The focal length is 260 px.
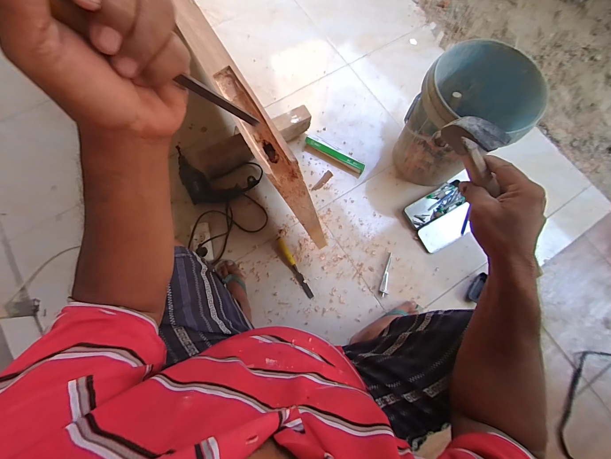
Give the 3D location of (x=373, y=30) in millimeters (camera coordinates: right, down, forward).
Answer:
(321, -947, 1223)

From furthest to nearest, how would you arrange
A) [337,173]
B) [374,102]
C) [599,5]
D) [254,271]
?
[599,5] → [374,102] → [337,173] → [254,271]

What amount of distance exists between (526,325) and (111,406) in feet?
1.45

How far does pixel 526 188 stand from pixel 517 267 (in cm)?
9.4

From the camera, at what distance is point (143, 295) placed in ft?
1.01

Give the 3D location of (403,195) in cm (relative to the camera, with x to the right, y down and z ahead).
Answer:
(37.3, -13.1, 98.2)

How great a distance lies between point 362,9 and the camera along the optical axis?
4.081 ft

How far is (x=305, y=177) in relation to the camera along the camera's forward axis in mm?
999

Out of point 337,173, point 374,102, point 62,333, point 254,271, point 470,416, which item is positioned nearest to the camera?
point 62,333

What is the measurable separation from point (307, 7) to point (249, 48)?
369 mm

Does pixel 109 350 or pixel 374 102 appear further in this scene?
pixel 374 102

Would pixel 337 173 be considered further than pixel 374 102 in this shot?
No

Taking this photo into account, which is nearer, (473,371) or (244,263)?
(473,371)

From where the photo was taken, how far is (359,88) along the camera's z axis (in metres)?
1.12

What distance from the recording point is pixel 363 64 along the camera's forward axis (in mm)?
1165

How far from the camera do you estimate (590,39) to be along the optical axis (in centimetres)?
122.8

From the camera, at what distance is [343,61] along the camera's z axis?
1.16 metres

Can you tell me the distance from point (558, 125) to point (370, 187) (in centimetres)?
93.5

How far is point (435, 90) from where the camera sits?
2.207ft

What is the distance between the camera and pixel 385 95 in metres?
1.13

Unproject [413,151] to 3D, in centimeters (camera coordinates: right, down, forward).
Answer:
(37.0, -26.6, 87.9)

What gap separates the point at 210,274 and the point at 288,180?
29.1cm

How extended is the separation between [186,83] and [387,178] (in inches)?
34.16
